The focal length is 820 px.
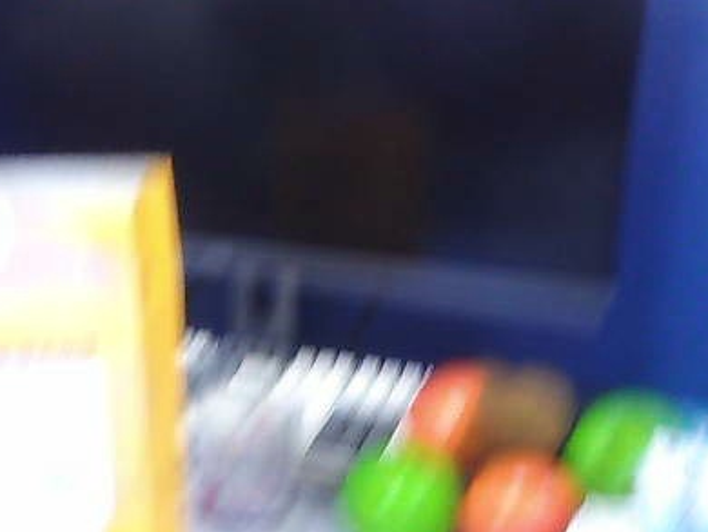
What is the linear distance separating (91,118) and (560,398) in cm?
43.6

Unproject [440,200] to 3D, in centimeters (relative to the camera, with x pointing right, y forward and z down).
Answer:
(6.4, 61.6, -4.9)

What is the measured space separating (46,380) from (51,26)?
41.9 cm

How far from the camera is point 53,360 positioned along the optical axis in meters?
0.362

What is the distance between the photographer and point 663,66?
0.666 metres

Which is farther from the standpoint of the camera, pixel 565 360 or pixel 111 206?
pixel 565 360

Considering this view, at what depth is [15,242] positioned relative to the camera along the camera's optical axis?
0.344 metres

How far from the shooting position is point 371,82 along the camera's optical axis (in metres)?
0.609

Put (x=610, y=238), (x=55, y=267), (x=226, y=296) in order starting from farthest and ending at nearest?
1. (x=226, y=296)
2. (x=610, y=238)
3. (x=55, y=267)

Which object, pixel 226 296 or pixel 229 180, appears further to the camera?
pixel 226 296

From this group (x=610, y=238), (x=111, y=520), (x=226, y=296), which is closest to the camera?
(x=111, y=520)

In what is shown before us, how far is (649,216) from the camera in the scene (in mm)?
699

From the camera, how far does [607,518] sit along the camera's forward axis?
1.637 ft

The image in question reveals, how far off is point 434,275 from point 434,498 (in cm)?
16.7

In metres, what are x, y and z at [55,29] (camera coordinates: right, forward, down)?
(-0.251, 0.677, -0.199)

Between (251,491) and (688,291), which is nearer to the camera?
(251,491)

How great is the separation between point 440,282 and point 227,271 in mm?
281

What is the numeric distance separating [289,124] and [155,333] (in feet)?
0.925

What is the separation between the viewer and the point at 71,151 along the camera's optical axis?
701 mm

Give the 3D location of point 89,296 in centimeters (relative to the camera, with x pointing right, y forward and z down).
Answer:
(-11.6, 35.8, 1.4)

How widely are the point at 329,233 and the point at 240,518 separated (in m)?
0.222

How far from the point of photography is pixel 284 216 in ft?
2.154

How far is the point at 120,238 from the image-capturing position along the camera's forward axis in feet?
1.163
